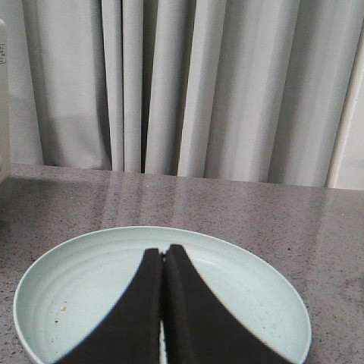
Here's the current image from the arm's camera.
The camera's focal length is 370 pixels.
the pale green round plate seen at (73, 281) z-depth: 0.297 metres.
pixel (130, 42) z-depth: 0.561 metres.
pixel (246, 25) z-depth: 0.587 metres.
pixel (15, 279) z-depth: 0.304 metres.
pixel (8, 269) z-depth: 0.316 metres.
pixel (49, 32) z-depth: 0.571 metres.
